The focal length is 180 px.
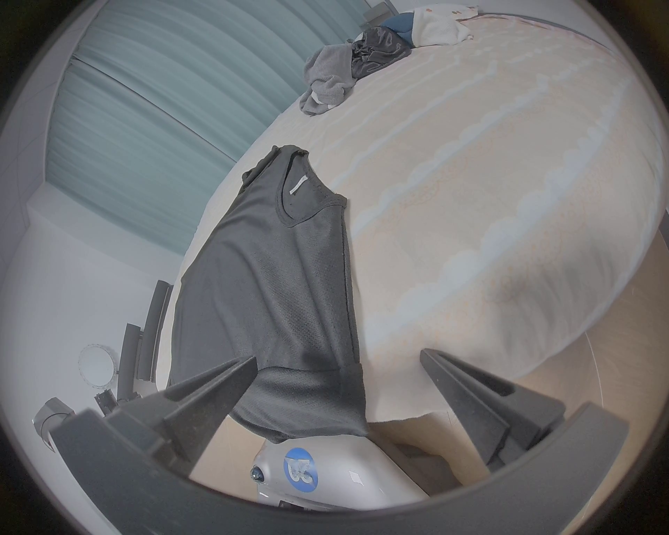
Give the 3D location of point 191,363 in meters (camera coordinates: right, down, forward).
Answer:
(-0.253, 0.170, 0.245)

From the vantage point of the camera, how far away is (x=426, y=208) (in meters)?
0.11

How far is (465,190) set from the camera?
0.300 feet

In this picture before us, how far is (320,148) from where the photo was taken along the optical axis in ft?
0.80

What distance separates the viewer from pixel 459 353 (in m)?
0.07

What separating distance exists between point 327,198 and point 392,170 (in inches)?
2.62

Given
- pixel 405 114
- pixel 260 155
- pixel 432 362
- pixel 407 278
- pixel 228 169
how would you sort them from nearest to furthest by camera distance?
pixel 432 362
pixel 407 278
pixel 405 114
pixel 260 155
pixel 228 169

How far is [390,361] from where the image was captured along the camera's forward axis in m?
0.09

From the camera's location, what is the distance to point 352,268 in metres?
0.12

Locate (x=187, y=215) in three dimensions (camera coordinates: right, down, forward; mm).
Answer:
(-1628, -578, 1628)

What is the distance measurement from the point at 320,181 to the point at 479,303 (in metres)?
0.19

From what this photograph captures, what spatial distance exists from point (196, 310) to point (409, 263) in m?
0.39

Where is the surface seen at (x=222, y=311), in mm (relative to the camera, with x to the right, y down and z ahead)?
(-153, 61, 221)

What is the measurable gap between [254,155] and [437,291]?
82.0cm

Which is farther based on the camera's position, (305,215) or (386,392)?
(305,215)

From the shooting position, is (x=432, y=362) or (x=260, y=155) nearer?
(x=432, y=362)

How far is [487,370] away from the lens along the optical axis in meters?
0.06

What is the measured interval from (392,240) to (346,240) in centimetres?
3.8

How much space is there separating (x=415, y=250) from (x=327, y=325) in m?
0.07

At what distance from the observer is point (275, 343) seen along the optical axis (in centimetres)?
13.9

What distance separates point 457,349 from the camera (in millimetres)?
72

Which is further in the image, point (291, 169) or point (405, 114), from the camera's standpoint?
point (291, 169)

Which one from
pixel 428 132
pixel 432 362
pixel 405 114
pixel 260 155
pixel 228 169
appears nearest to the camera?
pixel 432 362
